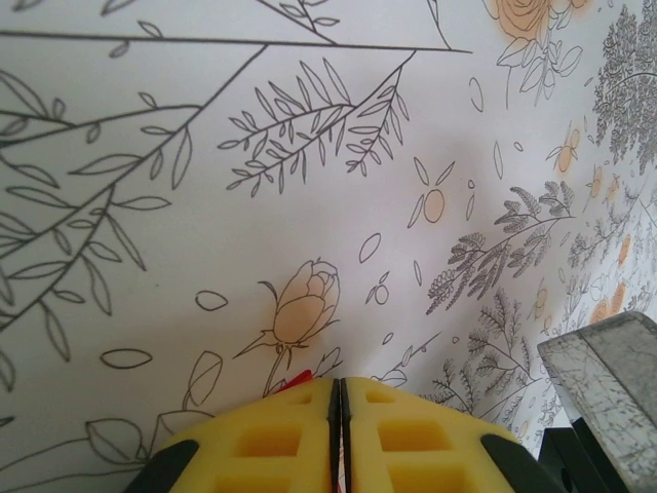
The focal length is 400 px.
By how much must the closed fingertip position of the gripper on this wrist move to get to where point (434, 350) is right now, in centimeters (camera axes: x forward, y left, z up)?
(3.0, -3.0, 0.2)

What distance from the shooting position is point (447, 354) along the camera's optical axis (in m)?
0.129

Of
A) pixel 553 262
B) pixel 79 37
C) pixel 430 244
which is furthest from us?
pixel 553 262

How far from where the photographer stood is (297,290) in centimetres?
8.2

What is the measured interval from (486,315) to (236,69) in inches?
4.65

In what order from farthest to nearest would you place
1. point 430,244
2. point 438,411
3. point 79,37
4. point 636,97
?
1. point 636,97
2. point 430,244
3. point 438,411
4. point 79,37

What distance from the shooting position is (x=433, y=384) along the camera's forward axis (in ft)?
0.419

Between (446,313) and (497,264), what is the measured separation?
32 mm

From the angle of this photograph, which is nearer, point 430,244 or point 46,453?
point 46,453

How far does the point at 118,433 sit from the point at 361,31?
8.5 centimetres

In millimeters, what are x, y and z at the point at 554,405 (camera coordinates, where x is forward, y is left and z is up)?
(222, -125, -89)

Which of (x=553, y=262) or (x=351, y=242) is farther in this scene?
(x=553, y=262)

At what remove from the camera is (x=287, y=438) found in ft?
0.231

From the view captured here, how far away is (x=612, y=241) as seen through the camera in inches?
9.22

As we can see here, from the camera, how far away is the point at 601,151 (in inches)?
7.44

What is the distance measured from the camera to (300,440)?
0.213 ft

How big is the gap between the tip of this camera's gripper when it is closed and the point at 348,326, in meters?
0.016

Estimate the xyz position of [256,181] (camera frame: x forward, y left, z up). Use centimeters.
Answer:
(7.1, 1.3, 1.2)

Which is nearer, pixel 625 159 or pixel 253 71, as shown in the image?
pixel 253 71

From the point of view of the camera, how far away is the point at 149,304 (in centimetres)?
6.3

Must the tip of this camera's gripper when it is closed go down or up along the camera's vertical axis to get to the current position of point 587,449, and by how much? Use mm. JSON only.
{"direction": "down", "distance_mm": 29}

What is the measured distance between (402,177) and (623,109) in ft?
0.569

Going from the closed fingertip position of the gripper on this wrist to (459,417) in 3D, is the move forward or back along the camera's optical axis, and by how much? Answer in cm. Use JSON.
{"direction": "back", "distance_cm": 2.5}

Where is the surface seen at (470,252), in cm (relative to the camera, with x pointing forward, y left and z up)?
(12.6, -4.4, -0.2)

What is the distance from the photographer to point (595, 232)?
20.9 cm

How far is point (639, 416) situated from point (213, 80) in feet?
0.300
